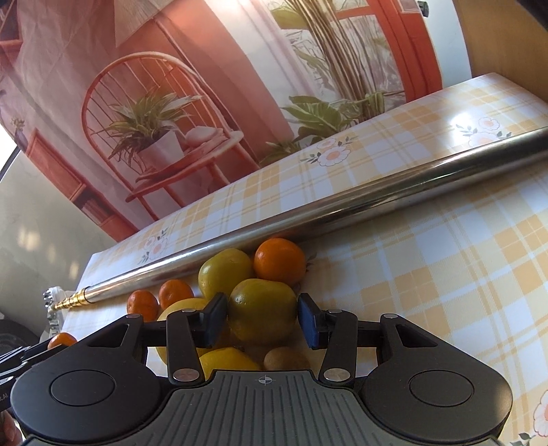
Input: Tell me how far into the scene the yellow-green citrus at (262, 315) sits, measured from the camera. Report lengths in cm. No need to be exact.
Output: roughly 13 centimeters
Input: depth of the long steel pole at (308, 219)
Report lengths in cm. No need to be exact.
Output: roughly 19 centimeters
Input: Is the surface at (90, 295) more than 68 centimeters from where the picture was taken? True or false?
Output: false
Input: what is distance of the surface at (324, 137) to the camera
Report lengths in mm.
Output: roughly 557 millimeters
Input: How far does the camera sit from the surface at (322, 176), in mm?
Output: roughly 256 millimeters
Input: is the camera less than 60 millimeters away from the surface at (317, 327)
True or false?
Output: false
